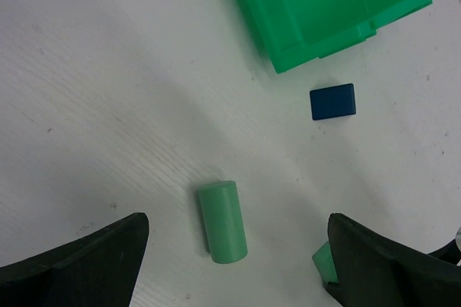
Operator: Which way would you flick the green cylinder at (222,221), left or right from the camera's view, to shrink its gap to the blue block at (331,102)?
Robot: Right.
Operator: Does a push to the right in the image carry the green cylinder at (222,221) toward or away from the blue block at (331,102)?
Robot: Toward.
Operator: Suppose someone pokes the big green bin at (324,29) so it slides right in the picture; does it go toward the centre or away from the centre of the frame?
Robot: Away from the centre.
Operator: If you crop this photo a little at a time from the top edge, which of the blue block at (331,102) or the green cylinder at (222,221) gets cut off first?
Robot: The blue block.
